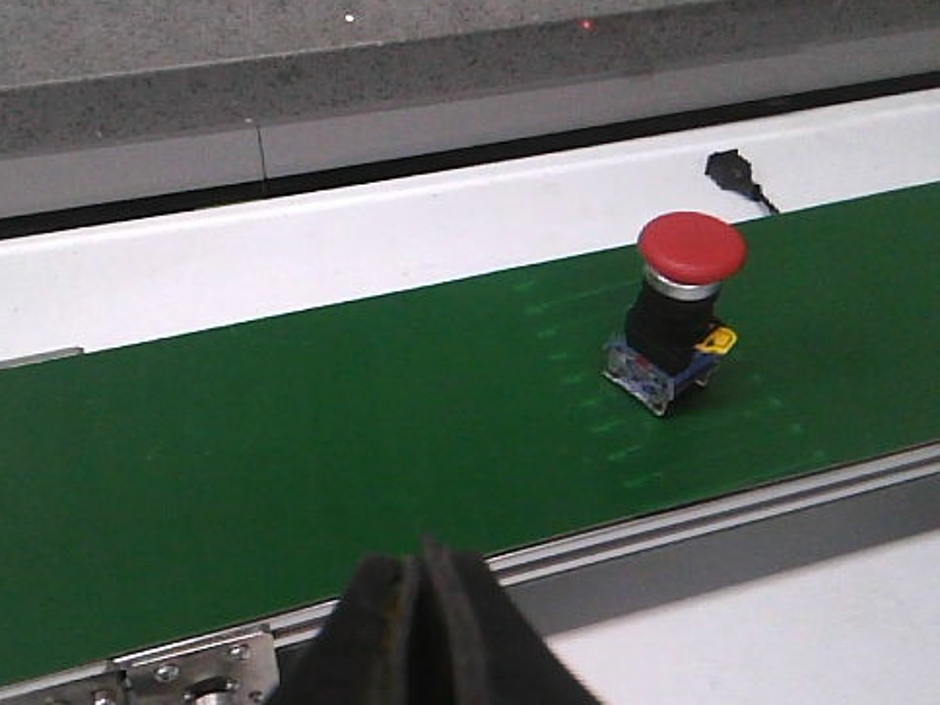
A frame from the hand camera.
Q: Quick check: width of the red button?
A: 3.6 cm
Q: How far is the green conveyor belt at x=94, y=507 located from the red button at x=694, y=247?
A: 23.9 cm
